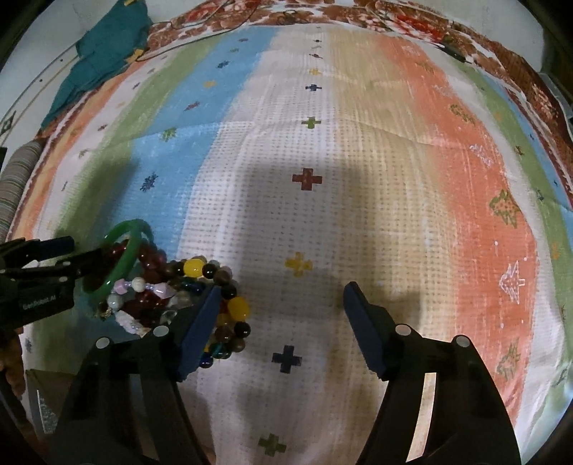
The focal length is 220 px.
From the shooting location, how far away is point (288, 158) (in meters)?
0.158

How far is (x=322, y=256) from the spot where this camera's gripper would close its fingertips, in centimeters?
3.1

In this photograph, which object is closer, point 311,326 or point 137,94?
point 311,326

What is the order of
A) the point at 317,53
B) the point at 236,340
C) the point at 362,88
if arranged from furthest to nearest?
1. the point at 317,53
2. the point at 362,88
3. the point at 236,340

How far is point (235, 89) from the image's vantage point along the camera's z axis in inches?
8.38

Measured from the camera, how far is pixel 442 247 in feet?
0.405

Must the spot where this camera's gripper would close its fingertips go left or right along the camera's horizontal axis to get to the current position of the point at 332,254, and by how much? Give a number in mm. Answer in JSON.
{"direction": "right", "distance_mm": 27}

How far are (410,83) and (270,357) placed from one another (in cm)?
33.4

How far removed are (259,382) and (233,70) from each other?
0.346 m

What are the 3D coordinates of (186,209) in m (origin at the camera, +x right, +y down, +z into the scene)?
(-0.074, -0.019, 0.152)

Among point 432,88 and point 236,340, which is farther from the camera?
point 432,88

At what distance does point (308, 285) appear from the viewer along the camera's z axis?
0.407 feet

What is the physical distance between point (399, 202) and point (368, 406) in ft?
0.434

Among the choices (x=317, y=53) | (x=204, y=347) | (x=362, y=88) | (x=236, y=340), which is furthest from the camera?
(x=317, y=53)

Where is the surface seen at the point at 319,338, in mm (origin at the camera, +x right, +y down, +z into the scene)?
(19, 58, 111)

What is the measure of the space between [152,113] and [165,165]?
0.124m

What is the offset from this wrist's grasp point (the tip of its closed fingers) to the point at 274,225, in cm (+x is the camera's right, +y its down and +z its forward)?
(-0.9, -4.2, 1.0)

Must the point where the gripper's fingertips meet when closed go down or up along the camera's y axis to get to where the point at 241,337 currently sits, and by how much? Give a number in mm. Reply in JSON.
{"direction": "down", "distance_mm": 22}

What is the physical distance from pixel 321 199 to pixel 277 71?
20.2 cm

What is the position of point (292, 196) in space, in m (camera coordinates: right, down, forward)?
(0.004, -0.025, 0.145)

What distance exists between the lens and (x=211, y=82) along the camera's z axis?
23.2 centimetres

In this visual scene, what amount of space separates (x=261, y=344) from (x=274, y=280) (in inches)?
1.51

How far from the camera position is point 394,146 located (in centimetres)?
15.5

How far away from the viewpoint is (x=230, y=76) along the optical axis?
0.232 m

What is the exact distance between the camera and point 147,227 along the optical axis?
0.490 feet

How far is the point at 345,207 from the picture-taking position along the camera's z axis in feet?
0.457

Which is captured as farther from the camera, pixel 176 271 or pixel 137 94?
pixel 137 94
